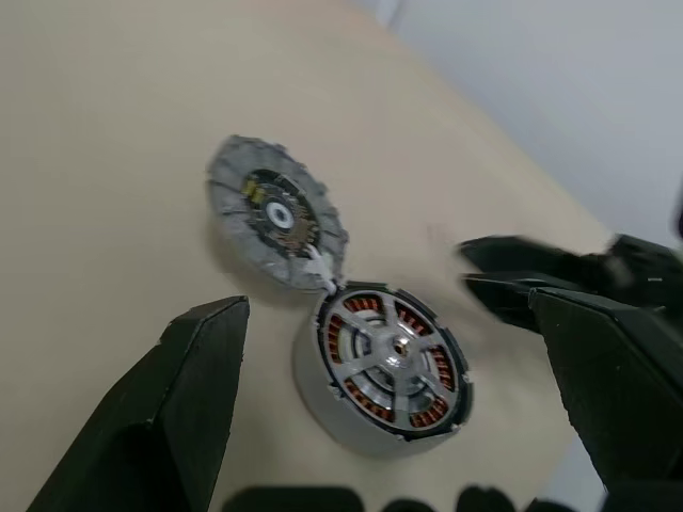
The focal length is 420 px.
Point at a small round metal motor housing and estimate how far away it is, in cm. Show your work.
Pixel: (380, 372)
Edges: (336, 293), (424, 450)
Size in the image = √((424 − 336)² + (450 − 293)²) = 180 px
Real size ≈ 8.3 cm
Depth = focal length × real size ÷ size in the image = 420 × 8.3 ÷ 180 = 19.4 cm
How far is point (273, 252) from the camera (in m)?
0.199
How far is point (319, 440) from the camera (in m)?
0.188
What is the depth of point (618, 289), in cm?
19.8
